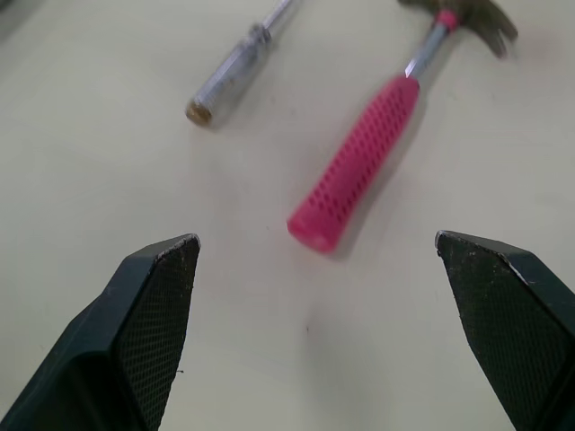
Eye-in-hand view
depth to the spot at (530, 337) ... 0.064 meters.
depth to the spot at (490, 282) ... 0.077 meters.
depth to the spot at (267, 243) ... 0.161 meters.
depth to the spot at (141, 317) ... 0.063 meters.
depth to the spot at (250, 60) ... 0.193 meters.
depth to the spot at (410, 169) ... 0.171 meters.
